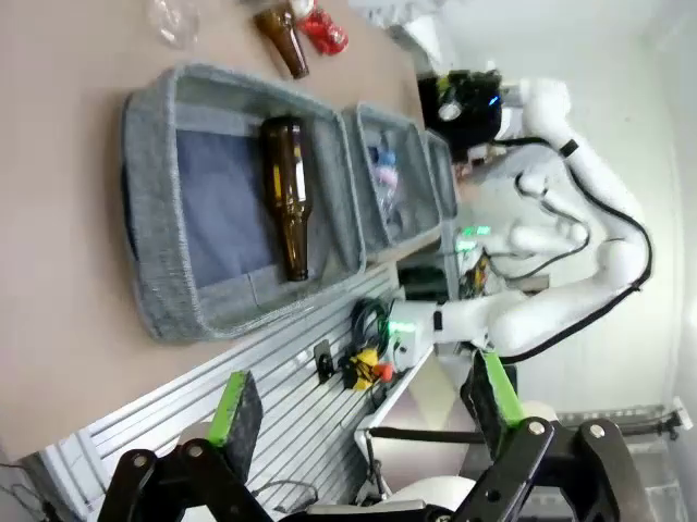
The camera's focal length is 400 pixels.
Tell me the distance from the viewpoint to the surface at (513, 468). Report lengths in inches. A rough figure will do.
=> 3 in
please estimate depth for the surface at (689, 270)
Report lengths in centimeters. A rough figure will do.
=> 262 cm
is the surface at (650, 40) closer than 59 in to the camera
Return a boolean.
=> false
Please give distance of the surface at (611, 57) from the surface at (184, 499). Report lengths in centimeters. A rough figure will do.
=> 404 cm
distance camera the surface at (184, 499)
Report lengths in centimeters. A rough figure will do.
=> 9 cm
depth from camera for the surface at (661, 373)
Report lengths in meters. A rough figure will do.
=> 3.03 m
